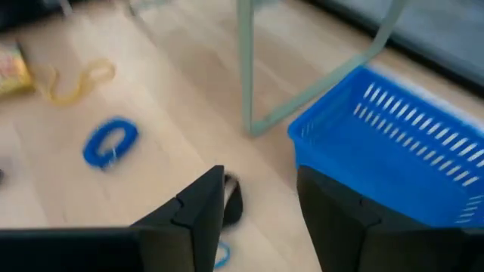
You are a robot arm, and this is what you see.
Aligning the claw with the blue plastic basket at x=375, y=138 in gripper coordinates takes 127 mm to the right and 36 mm down.
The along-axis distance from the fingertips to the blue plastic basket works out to 138 mm.
